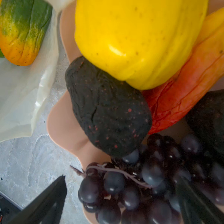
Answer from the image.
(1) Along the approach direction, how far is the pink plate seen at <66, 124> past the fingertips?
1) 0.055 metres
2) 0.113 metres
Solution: 1
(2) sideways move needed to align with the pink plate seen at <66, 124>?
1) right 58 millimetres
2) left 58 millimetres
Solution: 2
